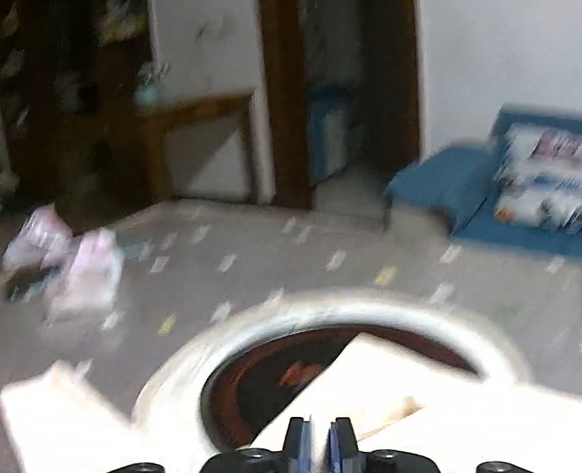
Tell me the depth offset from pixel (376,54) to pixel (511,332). -3.36 m.
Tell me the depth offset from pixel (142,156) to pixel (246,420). -1.91 m.
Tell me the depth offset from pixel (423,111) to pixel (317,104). 1.23 m.
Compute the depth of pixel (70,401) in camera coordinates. 0.39 m from the camera.
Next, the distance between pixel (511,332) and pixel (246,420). Approximately 0.26 m.
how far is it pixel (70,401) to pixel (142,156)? I'd say 2.03 m.
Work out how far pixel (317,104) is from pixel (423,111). My estimate is 1.34 m.
